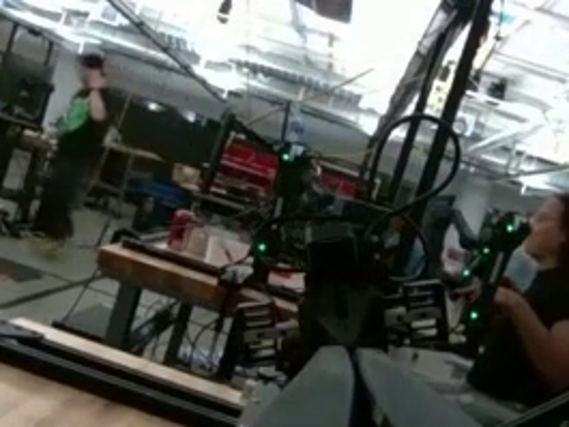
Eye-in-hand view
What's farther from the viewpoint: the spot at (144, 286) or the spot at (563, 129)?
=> the spot at (563, 129)
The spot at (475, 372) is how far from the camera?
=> 210 cm
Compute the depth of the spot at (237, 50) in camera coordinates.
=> 554 cm
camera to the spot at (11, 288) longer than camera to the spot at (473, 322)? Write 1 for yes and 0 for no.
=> 1
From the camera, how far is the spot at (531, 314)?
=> 194 cm
